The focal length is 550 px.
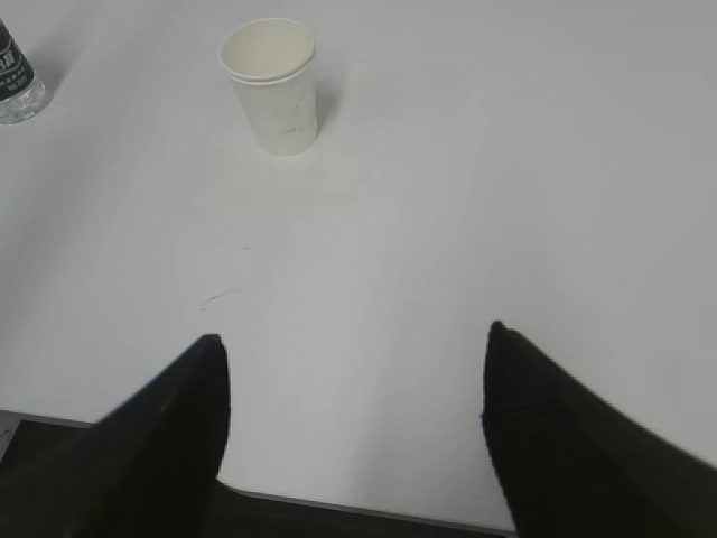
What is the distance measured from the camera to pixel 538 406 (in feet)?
0.297

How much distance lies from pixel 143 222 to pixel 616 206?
0.362 m

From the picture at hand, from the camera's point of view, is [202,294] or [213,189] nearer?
[202,294]

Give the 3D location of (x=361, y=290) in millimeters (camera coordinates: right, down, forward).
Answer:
(0, 29, 384)

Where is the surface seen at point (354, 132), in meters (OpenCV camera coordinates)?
(-0.006, -0.101, 0.478)

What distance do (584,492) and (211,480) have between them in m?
0.069

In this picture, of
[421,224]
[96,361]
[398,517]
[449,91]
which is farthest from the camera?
[449,91]

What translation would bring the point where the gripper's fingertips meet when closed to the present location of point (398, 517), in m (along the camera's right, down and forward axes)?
(0.022, 0.121, 0.182)

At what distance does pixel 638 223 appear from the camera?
404 millimetres

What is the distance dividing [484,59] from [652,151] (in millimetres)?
175

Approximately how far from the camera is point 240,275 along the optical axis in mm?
398

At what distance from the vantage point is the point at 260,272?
1.307 feet

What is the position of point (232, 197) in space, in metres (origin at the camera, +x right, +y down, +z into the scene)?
(-0.103, -0.041, 0.442)

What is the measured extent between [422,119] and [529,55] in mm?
134

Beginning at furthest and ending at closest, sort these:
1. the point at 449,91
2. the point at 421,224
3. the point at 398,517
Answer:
the point at 449,91 → the point at 421,224 → the point at 398,517

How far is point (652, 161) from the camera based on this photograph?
43.9 centimetres

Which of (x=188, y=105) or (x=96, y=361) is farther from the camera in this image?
(x=188, y=105)

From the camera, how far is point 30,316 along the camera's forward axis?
388 millimetres

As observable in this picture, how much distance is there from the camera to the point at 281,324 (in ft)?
1.222

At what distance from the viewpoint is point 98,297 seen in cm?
39.4

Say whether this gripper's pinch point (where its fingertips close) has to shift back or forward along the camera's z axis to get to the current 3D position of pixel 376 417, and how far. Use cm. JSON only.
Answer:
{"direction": "forward", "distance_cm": 21.1}

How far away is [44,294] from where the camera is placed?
0.398m

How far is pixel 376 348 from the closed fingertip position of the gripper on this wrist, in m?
0.241

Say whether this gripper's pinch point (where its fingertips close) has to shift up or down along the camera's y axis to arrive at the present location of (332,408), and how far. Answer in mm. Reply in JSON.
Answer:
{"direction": "down", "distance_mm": 72}

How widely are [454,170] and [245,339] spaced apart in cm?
21.1

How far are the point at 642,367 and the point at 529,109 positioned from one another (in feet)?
0.794

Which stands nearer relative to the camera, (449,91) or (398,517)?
(398,517)
